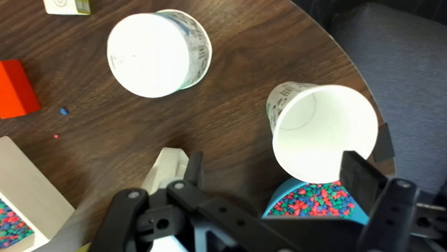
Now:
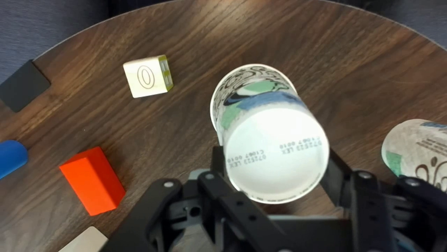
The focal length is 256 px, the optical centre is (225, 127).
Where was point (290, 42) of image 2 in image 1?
out of view
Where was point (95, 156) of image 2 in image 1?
[12, 67]
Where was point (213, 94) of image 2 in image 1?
hidden
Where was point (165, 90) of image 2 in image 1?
[77, 12]
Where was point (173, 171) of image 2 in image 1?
[85, 95]
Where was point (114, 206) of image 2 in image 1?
[25, 113]
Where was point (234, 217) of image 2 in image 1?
on the gripper
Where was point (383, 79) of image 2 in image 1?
[269, 42]
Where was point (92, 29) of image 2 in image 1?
out of view
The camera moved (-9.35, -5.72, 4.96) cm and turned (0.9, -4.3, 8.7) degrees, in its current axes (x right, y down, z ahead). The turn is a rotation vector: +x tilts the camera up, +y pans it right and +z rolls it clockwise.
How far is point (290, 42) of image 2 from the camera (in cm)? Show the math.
Match in image 1: out of view, so can't triangulate
Estimated depth ≈ 23.5 cm
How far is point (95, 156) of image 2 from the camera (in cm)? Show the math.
Match in image 1: (12, 67)
Lens distortion: small
With the camera's turn undone = (12, 67) rotated by (-0.9, 4.3, -8.7) degrees = (37, 104)
Parallax in x = 37 - 95 = -58 px
Pixels from centre = 37 - 225 = -188 px
Depth = (focal length × move right - pixels from centre × move ahead) / parallax = (256 × (-9.35) - (-188) × 4.96) / (-58) = (-2393.6 - (-932.48)) / (-58) = -1461.12 / (-58) = 25.2 cm
